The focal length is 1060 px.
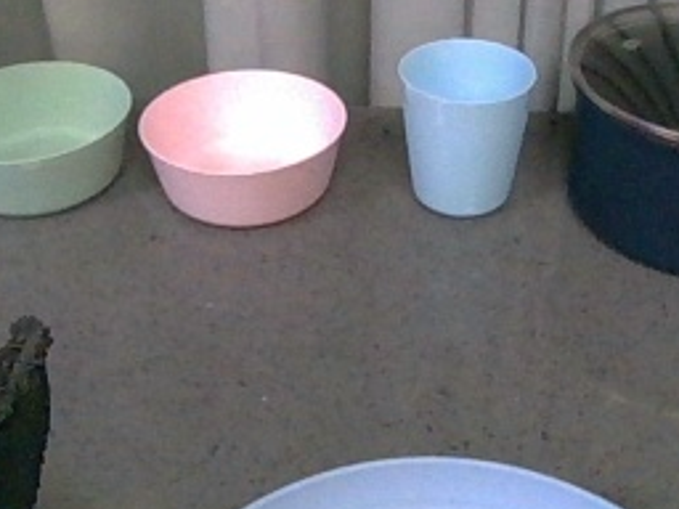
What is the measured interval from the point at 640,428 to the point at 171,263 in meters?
0.252

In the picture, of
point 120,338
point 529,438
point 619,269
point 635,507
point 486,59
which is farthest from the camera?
point 486,59

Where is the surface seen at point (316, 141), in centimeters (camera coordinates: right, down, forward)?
(-1.3, -6.7, 62.0)

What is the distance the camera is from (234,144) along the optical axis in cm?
64.3

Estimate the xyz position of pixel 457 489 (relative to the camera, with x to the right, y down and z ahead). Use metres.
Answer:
(0.046, 0.089, 0.415)

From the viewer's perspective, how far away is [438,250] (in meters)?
0.573

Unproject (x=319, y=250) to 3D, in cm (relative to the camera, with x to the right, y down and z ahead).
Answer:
(-1.0, -0.3, 57.5)

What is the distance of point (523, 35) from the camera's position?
65.7 cm

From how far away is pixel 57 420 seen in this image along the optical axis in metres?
0.481

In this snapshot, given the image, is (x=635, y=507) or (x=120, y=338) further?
(x=120, y=338)

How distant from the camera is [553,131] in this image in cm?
66.6

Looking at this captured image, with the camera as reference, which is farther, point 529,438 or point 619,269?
point 619,269

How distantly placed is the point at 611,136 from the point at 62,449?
11.79 inches

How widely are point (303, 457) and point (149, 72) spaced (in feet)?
1.164

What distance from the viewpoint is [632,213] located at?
54.5 cm

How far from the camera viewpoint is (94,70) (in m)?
0.654

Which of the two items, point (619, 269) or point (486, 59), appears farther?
point (486, 59)

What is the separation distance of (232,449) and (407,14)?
0.312 m

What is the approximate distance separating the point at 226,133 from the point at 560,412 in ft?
0.905

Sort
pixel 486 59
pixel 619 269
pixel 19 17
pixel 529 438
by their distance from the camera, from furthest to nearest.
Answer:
pixel 19 17 → pixel 486 59 → pixel 619 269 → pixel 529 438

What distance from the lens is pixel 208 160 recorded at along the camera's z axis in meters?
0.636

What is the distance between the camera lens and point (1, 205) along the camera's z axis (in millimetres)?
596

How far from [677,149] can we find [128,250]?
291 mm
